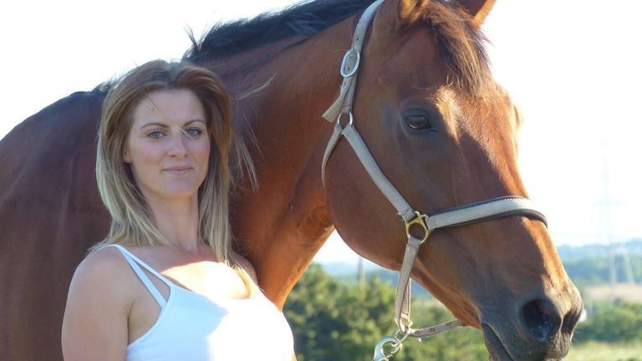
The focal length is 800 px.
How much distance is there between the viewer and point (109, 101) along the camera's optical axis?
3320mm

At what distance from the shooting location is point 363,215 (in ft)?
11.4

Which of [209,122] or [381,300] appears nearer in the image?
[209,122]

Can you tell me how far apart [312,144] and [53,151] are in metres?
1.24

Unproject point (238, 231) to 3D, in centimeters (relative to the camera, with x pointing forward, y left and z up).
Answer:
(392, 40, -25)

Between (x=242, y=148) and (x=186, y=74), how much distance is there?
50 cm

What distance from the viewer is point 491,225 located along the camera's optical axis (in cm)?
305

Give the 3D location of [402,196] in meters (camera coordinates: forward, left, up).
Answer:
(3.29, -0.33, -0.07)

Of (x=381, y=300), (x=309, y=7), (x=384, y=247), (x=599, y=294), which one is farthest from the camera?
(x=599, y=294)

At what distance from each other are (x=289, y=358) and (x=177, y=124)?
3.46ft

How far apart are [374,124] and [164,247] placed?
1029mm

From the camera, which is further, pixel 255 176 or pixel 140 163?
pixel 255 176

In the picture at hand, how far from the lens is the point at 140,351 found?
2.83 meters

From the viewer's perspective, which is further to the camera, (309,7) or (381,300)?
(381,300)

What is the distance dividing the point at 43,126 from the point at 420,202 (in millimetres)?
1953

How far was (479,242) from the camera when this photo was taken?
309cm

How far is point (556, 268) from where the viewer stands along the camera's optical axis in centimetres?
294

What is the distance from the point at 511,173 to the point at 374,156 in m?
0.59

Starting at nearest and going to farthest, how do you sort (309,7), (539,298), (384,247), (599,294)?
(539,298) → (384,247) → (309,7) → (599,294)

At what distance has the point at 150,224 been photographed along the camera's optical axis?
318 cm

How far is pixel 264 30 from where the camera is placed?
4211 millimetres

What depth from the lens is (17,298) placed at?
11.8 ft

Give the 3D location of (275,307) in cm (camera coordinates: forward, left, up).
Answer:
(335, 19, -53)
